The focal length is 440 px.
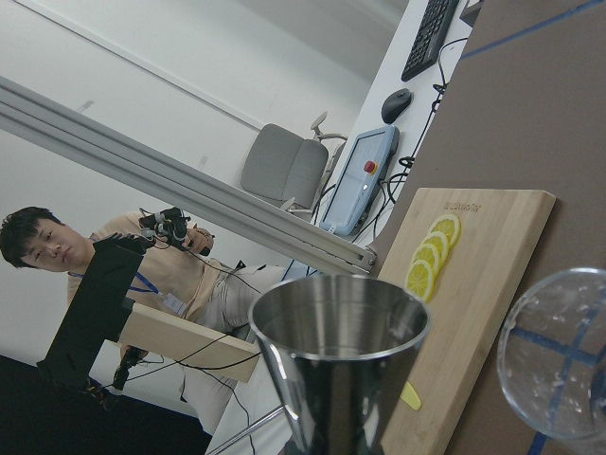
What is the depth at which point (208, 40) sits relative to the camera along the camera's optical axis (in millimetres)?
2483

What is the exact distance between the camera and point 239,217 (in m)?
0.642

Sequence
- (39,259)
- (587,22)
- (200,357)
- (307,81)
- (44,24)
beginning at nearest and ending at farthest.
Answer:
1. (587,22)
2. (200,357)
3. (39,259)
4. (44,24)
5. (307,81)

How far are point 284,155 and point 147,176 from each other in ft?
6.407

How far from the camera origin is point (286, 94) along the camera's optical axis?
2.653 metres

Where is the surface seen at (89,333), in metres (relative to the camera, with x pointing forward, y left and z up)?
(1.186, 0.577, -0.278)

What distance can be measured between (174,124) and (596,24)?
2259 millimetres

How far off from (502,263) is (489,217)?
68 mm

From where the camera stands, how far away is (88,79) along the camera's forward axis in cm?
230.6

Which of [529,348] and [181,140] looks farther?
[181,140]

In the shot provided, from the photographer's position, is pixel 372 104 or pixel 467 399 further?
pixel 372 104

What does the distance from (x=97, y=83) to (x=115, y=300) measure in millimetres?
1587

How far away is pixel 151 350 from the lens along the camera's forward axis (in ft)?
4.079

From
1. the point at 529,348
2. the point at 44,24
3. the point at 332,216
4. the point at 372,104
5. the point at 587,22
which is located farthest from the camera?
the point at 44,24

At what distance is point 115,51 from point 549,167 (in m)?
2.410

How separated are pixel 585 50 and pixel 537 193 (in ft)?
0.619

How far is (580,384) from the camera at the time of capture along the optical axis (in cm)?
16.1

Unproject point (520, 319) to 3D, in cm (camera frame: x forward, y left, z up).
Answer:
(18.3, -9.0, -3.7)

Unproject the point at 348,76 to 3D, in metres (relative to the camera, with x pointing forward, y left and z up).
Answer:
(2.765, -0.285, 0.964)

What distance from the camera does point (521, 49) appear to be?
0.603m

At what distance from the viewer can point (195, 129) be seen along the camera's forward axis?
8.201 feet

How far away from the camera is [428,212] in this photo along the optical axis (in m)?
0.613

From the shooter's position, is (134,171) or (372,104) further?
(372,104)
